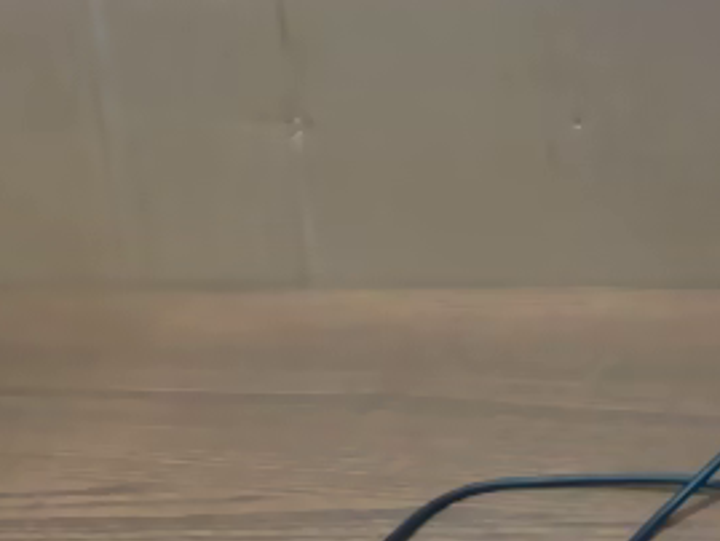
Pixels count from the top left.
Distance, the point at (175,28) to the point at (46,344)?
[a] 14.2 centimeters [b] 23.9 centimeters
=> b
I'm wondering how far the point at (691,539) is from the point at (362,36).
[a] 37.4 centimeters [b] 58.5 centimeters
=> a
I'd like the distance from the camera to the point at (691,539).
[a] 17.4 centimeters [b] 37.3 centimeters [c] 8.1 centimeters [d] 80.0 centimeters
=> b
